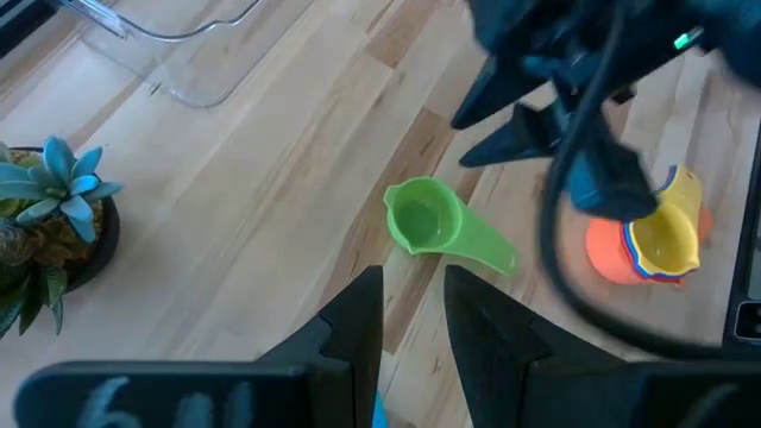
the green cup lateral displacement from the fingertips - Right: 4.4cm
the green cup approach depth from the fingertips - 23.3cm
